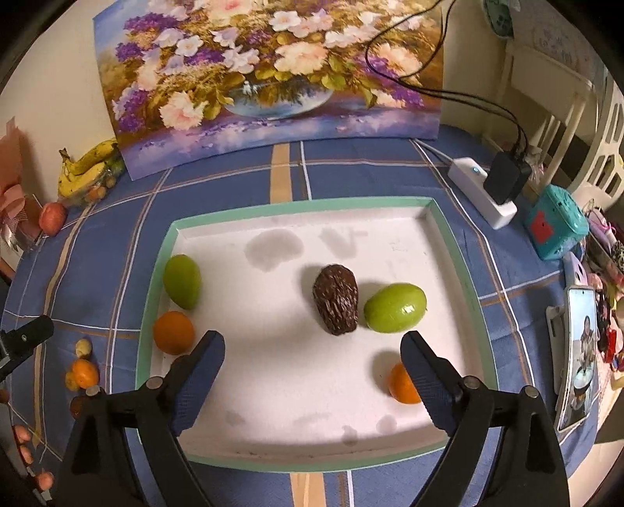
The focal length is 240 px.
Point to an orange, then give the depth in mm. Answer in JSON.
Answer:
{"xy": [174, 332], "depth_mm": 168}

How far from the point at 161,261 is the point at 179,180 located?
0.183m

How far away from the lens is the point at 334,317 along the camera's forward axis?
7.08 inches

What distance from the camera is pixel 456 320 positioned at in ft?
0.622

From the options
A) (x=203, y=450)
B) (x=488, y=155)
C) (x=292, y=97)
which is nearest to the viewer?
(x=203, y=450)

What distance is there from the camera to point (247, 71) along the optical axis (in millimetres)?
258

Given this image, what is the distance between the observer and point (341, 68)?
0.267 m

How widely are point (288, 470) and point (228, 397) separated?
0.079 m

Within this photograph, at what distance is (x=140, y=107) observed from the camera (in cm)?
25.7

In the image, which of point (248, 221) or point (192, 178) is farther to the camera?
point (192, 178)

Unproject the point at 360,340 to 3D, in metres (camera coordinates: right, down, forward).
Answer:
(0.041, 0.060, 0.189)

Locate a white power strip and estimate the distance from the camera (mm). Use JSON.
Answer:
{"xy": [482, 191], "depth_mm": 248}

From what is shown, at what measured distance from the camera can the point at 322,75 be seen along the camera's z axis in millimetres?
274

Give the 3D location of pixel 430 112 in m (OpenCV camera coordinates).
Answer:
(0.210, -0.272, 0.314)

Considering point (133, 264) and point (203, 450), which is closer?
point (203, 450)

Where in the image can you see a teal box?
(556, 228)

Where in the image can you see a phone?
(577, 359)

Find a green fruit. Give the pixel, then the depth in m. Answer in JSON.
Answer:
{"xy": [182, 281], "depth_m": 0.192}

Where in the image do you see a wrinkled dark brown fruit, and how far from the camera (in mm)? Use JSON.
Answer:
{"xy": [336, 299], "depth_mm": 180}

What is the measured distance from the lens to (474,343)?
0.167 m

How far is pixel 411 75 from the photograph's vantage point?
268 millimetres

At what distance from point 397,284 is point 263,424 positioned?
0.504 feet

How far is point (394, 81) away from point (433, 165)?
15.2 centimetres
